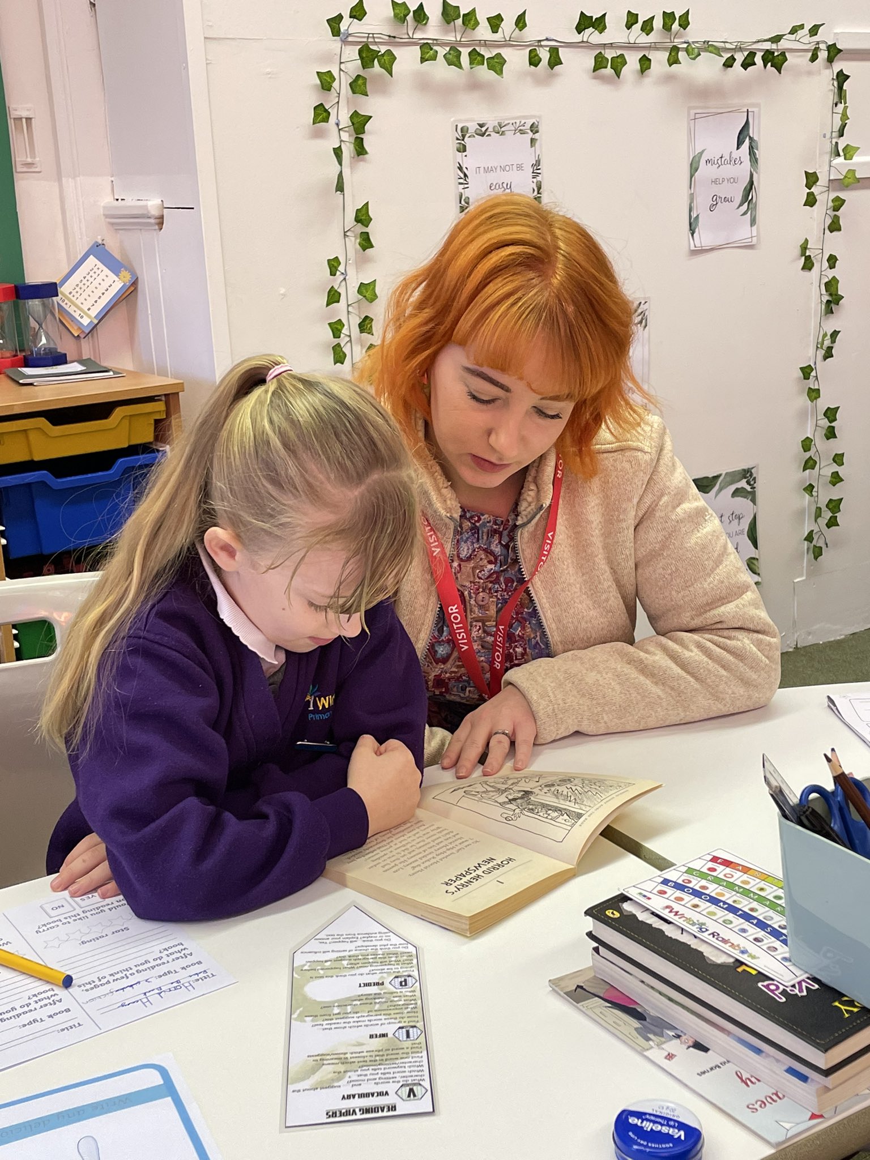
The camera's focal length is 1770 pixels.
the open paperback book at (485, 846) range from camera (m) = 1.3
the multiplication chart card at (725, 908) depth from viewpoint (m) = 1.1
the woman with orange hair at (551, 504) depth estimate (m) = 1.6
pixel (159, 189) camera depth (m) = 2.3
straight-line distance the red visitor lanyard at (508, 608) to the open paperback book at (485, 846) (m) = 0.4
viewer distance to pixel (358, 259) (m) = 2.3
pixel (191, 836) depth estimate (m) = 1.2
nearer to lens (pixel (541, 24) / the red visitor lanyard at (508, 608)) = red visitor lanyard at (508, 608)
